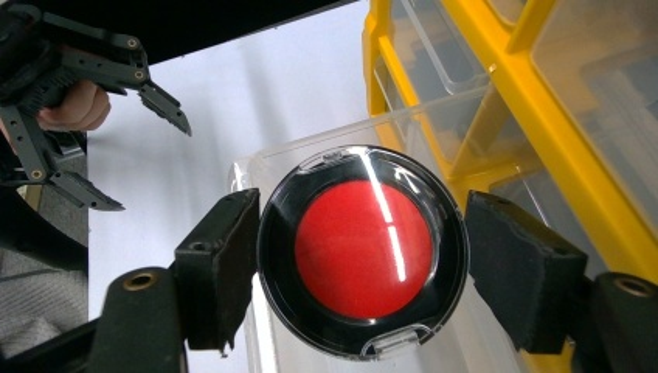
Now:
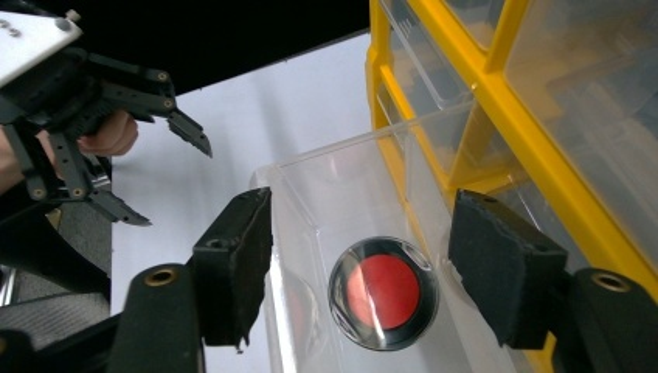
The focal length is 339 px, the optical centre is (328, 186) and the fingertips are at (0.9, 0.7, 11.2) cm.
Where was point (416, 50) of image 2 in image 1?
[423, 20]
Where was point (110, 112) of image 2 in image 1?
[74, 83]
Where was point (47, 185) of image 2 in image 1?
[1, 165]
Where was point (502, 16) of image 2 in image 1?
out of view
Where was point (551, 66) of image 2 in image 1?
[589, 46]
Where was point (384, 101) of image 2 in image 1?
[381, 77]
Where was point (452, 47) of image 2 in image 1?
[468, 20]
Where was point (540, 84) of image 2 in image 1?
[574, 68]
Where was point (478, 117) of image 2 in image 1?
[492, 102]
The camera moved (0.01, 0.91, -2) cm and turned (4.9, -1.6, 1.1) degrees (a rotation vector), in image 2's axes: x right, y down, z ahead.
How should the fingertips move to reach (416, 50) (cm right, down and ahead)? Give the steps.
Same point in image 1: (423, 20)
Lens distortion: small
With the camera's turn undone = (423, 20) rotated by (-4.9, 1.6, -1.1) degrees = (427, 52)
Parallax in x = 427 − 416 = 11 px
Pixels from centre = 427 − 328 = 99 px
Depth = (focal length × move right − pixels from centre × move ahead) / parallax = (339 × 0.01 − 99 × (-2)) / 11 = (3.39 − (-198)) / 11 = 201.39 / 11 = 18.3 cm
Right of the camera = (x − centre x) × depth / focal length = (416 − 328) × 18.3 / 339 = 4.8 cm
Down from the camera = (y − centre y) × depth / focal length = (50 − 186) × 18.3 / 339 = -7.3 cm
Offset = (right, down, depth) − fingertips = (4.8, -7.3, 18.3) − (0.9, 0.7, 11.2) = (3.9, -8.0, 7.1) cm
Between the fingers? no
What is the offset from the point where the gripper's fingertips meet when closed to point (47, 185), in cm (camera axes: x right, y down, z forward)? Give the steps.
Same point in image 1: (1, 165)
Lens distortion: small
With the camera's turn undone = (1, 165) rotated by (-4.9, 1.6, -1.1) degrees = (19, 200)
Parallax in x = 19 − 47 = -28 px
Pixels from centre = 19 − 328 = -309 px
Depth = (focal length × move right − pixels from centre × move ahead) / parallax = (339 × 0.01 − (-309) × (-2)) / (-28) = (3.39 − 618) / (-28) = -614.61 / (-28) = 22.0 cm
Right of the camera ≈ -18.5 cm
Down from the camera ≈ 0.0 cm
Offset = (right, down, depth) − fingertips = (-18.5, 0.0, 22.0) − (0.9, 0.7, 11.2) = (-19.4, -0.7, 10.8) cm
Between the fingers? no
